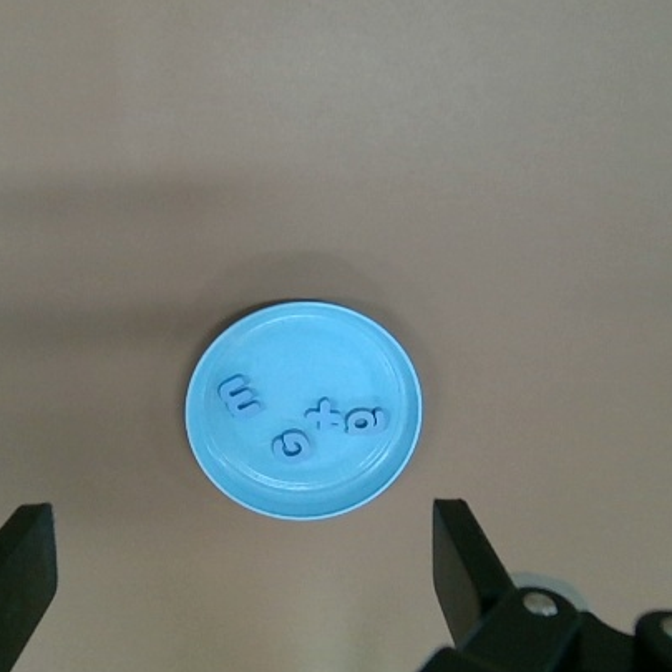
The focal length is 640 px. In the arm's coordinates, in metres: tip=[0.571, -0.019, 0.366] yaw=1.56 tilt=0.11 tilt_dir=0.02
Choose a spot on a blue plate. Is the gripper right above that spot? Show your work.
Blue plate: pixel (306, 395)
Going straight down, the gripper lands at: (266, 250)
Error right in the image ≈ 0.032 m
Error up in the image ≈ -0.126 m
Image right, in the arm's axes = (cos(yaw), sin(yaw)) = (cos(1.56), sin(1.56)) = (0.011, 1.000)
Image up, in the arm's axes = (-sin(yaw), cos(yaw)) = (-1.000, 0.011)
Move = error right × image right + error up × image up = 0.032 × (0.011, 1.000) + (-0.126) × (-1.000, 0.011) = (0.126, 0.031) m
New position = tip + move = (0.571, -0.019) + (0.126, 0.031) = (0.697, 0.012) m
Length of the move = √(0.126² + 0.031²) = 0.130 m
Lined up (within 0.02 m)? 0.130 ≥ 0.02, so no
